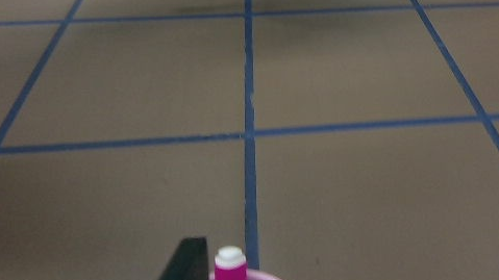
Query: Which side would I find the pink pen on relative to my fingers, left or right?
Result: Left.
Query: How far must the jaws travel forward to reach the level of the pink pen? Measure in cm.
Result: About 4.7 cm.
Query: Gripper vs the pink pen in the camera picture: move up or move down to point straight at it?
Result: Down.
